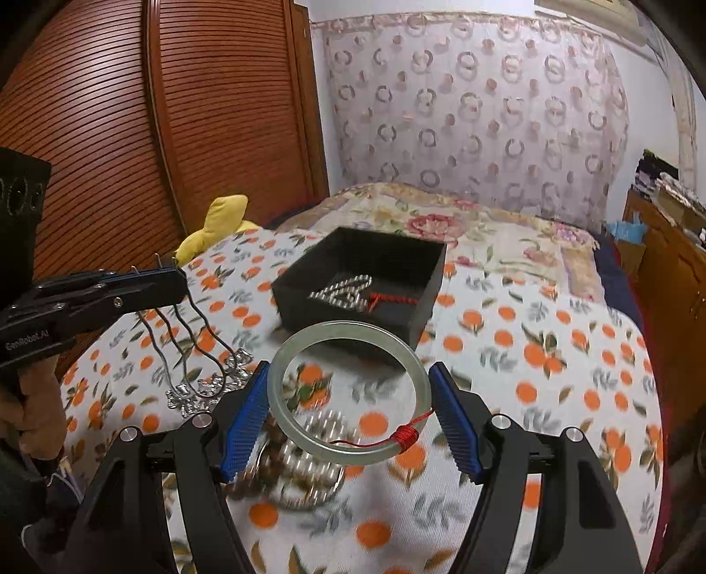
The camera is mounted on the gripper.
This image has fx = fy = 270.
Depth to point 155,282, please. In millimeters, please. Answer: 112mm
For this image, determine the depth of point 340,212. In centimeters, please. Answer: 114cm
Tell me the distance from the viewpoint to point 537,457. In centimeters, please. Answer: 5cm
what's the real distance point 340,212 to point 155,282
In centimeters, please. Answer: 107cm
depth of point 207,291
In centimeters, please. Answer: 34cm
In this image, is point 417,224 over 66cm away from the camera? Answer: yes
